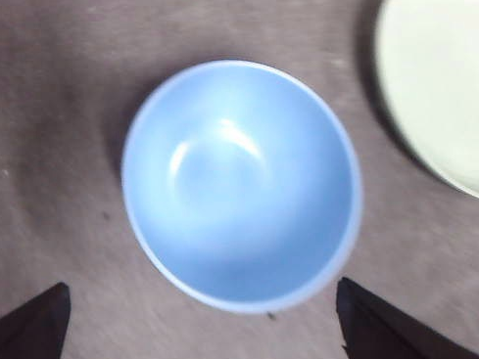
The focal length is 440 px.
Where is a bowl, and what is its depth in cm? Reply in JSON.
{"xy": [242, 187], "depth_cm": 29.4}
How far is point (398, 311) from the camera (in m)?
0.100
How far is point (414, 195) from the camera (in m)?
0.332
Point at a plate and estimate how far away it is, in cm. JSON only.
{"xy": [453, 68], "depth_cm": 35.3}
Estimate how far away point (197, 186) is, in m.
0.288
